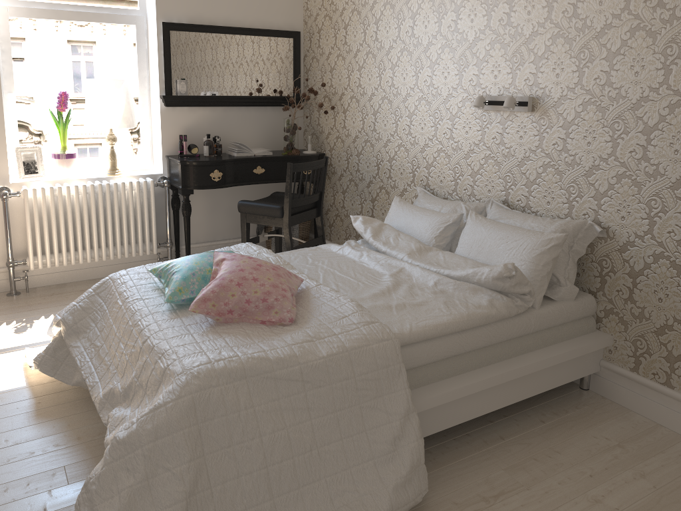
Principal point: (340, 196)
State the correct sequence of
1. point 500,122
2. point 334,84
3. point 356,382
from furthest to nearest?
point 334,84 → point 500,122 → point 356,382

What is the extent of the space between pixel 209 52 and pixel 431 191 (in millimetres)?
1945

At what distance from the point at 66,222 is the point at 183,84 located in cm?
122

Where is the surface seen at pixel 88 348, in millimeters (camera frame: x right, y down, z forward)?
(-987, 596, 2301)

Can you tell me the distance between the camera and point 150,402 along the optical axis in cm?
169

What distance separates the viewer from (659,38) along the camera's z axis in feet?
7.24

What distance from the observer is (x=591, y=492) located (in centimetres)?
192

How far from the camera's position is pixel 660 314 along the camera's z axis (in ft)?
7.52

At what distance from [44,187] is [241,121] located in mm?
1420

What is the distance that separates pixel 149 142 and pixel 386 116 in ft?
5.91

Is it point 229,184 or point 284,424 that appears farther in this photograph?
point 229,184

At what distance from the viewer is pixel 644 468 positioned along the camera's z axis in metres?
2.04

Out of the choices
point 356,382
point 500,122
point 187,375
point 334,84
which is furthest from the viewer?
point 334,84

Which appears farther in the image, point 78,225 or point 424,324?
point 78,225

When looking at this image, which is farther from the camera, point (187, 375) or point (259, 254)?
point (259, 254)

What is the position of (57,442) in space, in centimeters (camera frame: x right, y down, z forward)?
(-104, 90, 216)

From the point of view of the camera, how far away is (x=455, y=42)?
314cm

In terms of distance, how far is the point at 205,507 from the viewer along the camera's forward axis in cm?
150

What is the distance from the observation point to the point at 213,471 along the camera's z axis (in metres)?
1.55

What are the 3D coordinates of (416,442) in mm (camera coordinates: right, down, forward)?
(235, 759, 1808)

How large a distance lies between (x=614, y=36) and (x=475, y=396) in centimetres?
152

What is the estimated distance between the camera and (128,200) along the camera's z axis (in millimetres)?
3985

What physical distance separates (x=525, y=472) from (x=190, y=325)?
1250 millimetres
